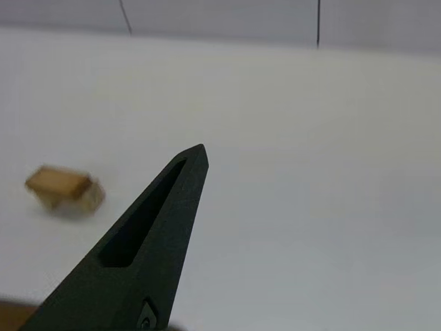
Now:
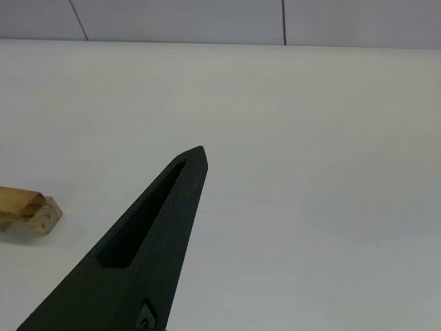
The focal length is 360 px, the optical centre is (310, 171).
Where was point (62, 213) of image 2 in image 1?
[105, 195]
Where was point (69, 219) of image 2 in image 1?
[112, 200]
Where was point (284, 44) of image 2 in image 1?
[317, 44]
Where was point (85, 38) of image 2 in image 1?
[130, 31]
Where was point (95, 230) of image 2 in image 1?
hidden
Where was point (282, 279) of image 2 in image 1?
[305, 272]
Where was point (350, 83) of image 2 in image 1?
[380, 86]
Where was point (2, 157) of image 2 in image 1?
[54, 140]
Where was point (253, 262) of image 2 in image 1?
[278, 253]
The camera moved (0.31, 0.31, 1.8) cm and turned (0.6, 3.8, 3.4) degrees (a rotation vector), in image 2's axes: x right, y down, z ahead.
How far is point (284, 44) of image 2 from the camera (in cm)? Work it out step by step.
In image 1: (317, 44)
Lens distortion: small
With the camera's turn undone = (317, 44) rotated by (-0.6, -3.8, -3.4) degrees = (286, 49)
Shift in y = 49 - 44 = 5 px, too small to triangulate
Estimated depth ≈ 70.9 cm
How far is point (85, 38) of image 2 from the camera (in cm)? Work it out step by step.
In image 1: (130, 31)
Lens distortion: small
With the camera's turn undone = (130, 31) rotated by (-0.6, -3.8, -3.4) degrees = (92, 42)
Shift in x = 92 - 85 = 7 px, too small to triangulate
Estimated depth ≈ 73.0 cm
